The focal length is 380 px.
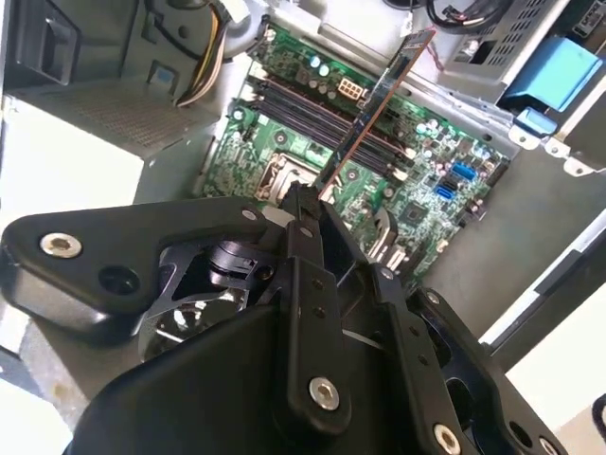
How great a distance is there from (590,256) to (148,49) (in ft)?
1.212

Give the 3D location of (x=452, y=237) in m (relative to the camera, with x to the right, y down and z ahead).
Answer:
(0.150, 0.011, 0.373)

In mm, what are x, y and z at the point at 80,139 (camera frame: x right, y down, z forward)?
(-129, -51, 216)

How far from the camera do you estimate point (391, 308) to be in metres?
0.099

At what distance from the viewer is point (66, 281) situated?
6.2 centimetres

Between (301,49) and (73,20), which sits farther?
(301,49)

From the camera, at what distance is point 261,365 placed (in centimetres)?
7.1

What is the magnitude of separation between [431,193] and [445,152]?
4.1cm

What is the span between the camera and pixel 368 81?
0.319 meters

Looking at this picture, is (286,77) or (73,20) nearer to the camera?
(73,20)

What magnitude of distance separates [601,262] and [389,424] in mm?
196

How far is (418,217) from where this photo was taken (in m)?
0.366

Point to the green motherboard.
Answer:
(397, 161)

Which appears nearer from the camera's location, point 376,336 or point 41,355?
point 41,355

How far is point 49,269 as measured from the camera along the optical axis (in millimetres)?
62

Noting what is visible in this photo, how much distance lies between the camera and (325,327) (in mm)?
78

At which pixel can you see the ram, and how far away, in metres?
[381, 104], 0.158 metres

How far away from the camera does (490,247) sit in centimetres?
31.6

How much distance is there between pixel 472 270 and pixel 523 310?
0.102m
